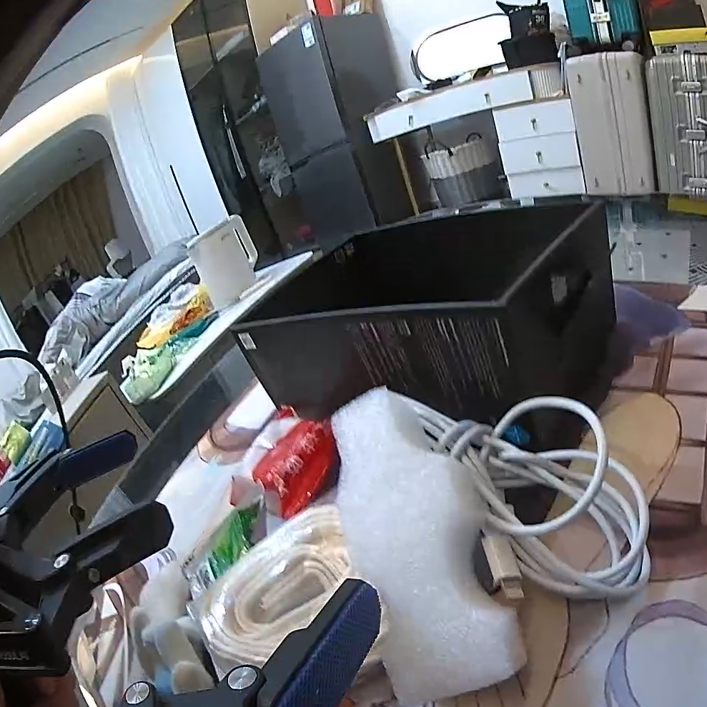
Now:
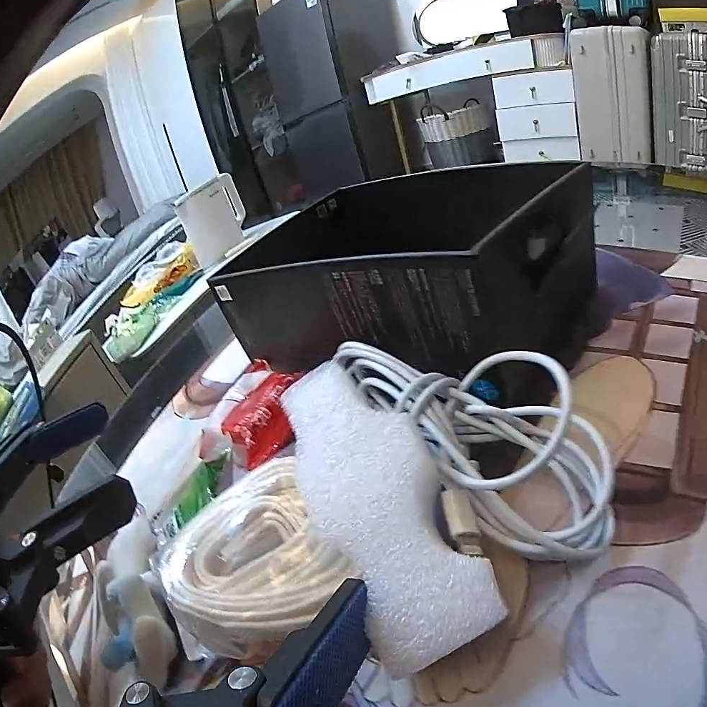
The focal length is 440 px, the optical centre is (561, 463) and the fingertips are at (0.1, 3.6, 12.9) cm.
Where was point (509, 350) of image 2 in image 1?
[539, 396]
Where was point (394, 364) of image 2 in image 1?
[427, 412]
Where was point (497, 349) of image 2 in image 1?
[527, 395]
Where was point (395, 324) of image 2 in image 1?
[425, 372]
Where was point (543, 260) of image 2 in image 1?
[566, 304]
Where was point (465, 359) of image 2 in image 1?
[496, 405]
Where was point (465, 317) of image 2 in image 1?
[493, 364]
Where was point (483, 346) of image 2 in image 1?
[513, 392]
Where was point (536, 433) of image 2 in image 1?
[569, 476]
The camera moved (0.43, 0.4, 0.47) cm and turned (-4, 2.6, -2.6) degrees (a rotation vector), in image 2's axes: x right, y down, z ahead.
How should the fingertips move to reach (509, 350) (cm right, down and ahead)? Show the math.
In image 1: (539, 396)
Lens distortion: too large to triangulate
Depth ≈ 15.0 cm
Right of the camera = (x - centre x) * depth / focal length = (509 - 561) * 15.0 / 440 = -1.8 cm
Down from the camera = (y - centre y) * depth / focal length = (350 - 463) * 15.0 / 440 = -3.9 cm
Offset = (right, down, depth) - fingertips = (-1.8, -3.9, 15.0) - (0.1, 3.6, 12.9) = (-1.9, -7.5, 2.1) cm
Between the fingers? no
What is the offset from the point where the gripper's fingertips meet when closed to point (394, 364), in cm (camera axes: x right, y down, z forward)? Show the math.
In image 1: (427, 412)
Lens distortion: too large to triangulate
Depth ≈ 13.8 cm
Right of the camera ≈ -5.6 cm
Down from the camera ≈ -3.3 cm
Offset = (right, down, depth) - fingertips = (-5.6, -3.3, 13.8) - (0.1, 3.6, 12.9) = (-5.7, -6.9, 0.9) cm
Between the fingers? no
